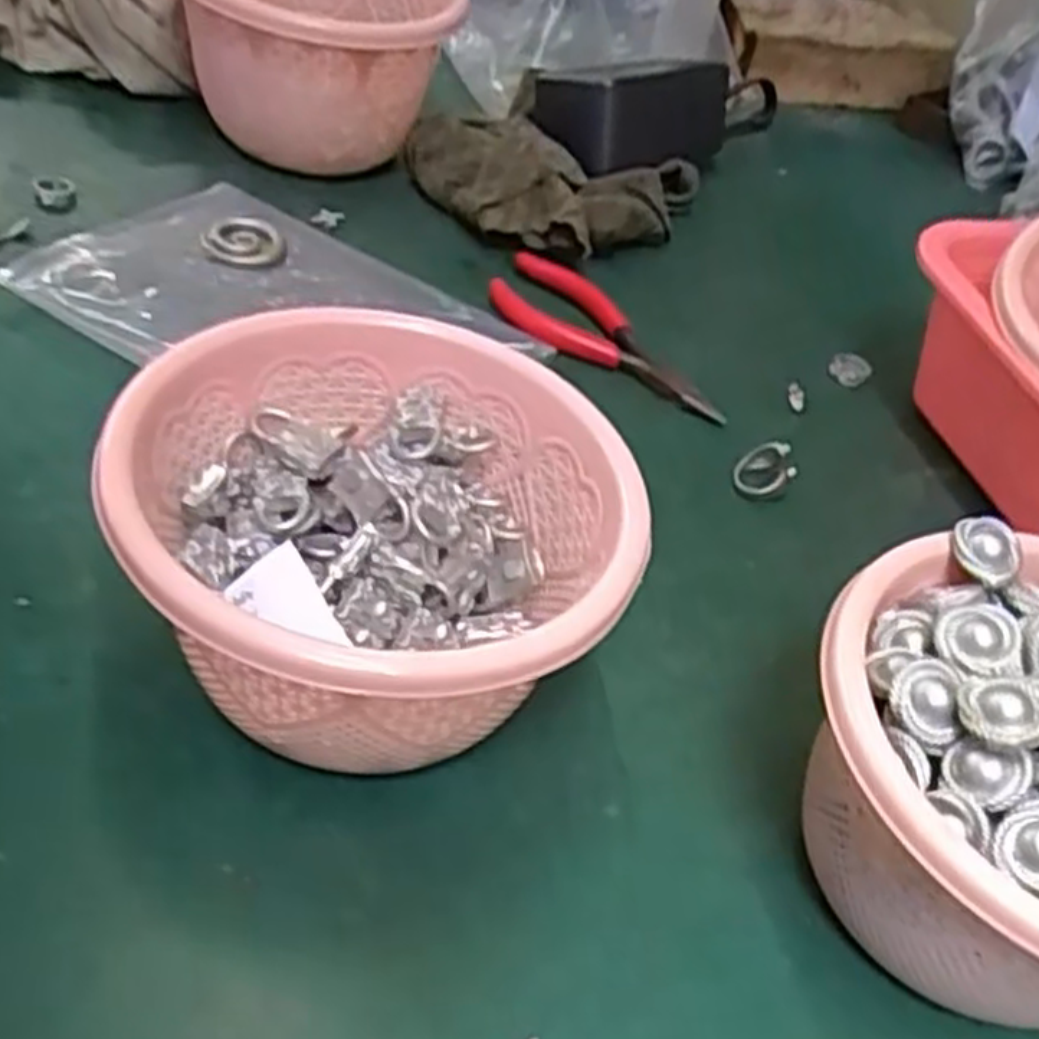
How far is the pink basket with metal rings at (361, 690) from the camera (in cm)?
32.6
